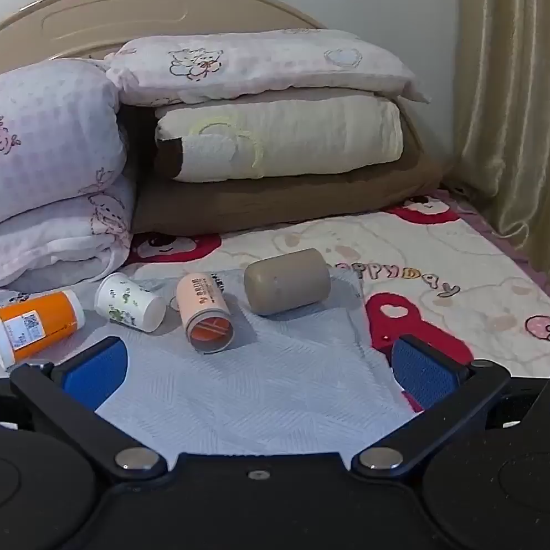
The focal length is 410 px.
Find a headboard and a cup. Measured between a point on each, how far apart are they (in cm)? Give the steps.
Headboard: at (92, 20), depth ~ 89.8 cm
Cup: at (119, 300), depth ~ 51.7 cm
Offset in the image plane ~ 70.9 cm
Depth offset = 89.8 - 51.7 = 38.1 cm
Total distance = sqrt(offset in the image plane**2 + depth offset**2) = sqrt(70.9**2 + 38.1**2) = 80.5 cm
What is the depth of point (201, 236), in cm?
80.0
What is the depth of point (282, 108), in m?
0.720
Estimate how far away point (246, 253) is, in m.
0.738
